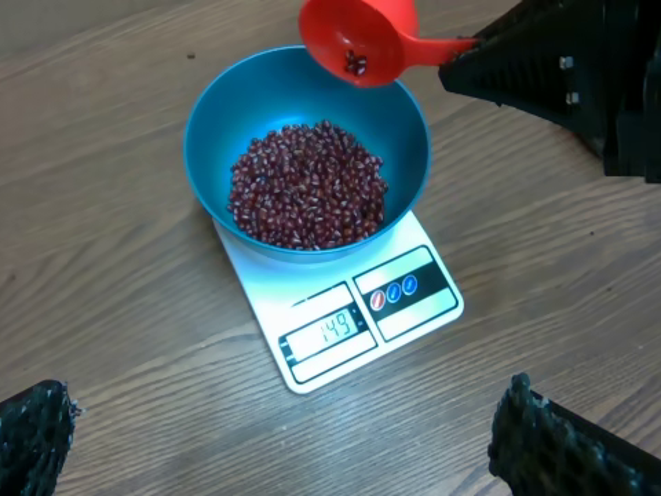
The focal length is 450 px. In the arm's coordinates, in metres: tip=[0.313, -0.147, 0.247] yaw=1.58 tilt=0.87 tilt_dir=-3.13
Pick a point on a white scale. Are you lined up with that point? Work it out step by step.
White scale: pixel (344, 309)
Where the gripper would land if lowered straight down: (285, 436)
Error right in the picture: about 0.044 m
Error up in the picture: about 0.091 m
Picture right, in the arm's axes = (cos(yaw), sin(yaw)) = (cos(1.58), sin(1.58)) = (-0.009, 1.000)
Picture up, in the arm's axes = (-sin(yaw), cos(yaw)) = (-1.000, -0.009)
Move = error right * picture right + error up * picture up = 0.044 * (-0.009, 1.000) + 0.091 * (-1.000, -0.009) = (-0.091, 0.043) m
Target = tip + move = (0.313, -0.147) + (-0.091, 0.043) = (0.222, -0.104) m
Length of the move = sqrt((-0.091)^2 + 0.043^2) = 0.101 m
Lined up (within 0.02 m)? 0.101 >= 0.02, so no
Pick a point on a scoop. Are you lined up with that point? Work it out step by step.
Scoop: pixel (365, 26)
Where the gripper would land if lowered straight down: (285, 436)
Error right in the picture: about 0.038 m
Error up in the picture: about 0.192 m
Picture right, in the arm's axes = (cos(yaw), sin(yaw)) = (cos(1.58), sin(1.58)) = (-0.009, 1.000)
Picture up, in the arm's axes = (-sin(yaw), cos(yaw)) = (-1.000, -0.009)
Move = error right * picture right + error up * picture up = 0.038 * (-0.009, 1.000) + 0.192 * (-1.000, -0.009) = (-0.192, 0.036) m
Target = tip + move = (0.313, -0.147) + (-0.192, 0.036) = (0.121, -0.111) m
Length of the move = sqrt((-0.192)^2 + 0.036^2) = 0.195 m
Lined up (within 0.02 m)? 0.195 >= 0.02, so no
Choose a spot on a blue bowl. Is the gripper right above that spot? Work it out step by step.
Blue bowl: pixel (274, 91)
Where the gripper would land if lowered straight down: (285, 436)
Error right in the picture: about -0.014 m
Error up in the picture: about 0.253 m
Picture right, in the arm's axes = (cos(yaw), sin(yaw)) = (cos(1.58), sin(1.58)) = (-0.009, 1.000)
Picture up, in the arm's axes = (-sin(yaw), cos(yaw)) = (-1.000, -0.009)
Move = error right * picture right + error up * picture up = -0.014 * (-0.009, 1.000) + 0.253 * (-1.000, -0.009) = (-0.253, -0.016) m
Target = tip + move = (0.313, -0.147) + (-0.253, -0.016) = (0.060, -0.163) m
Length of the move = sqrt((-0.253)^2 + (-0.016)^2) = 0.254 m
Lined up (within 0.02 m)? 0.254 >= 0.02, so no
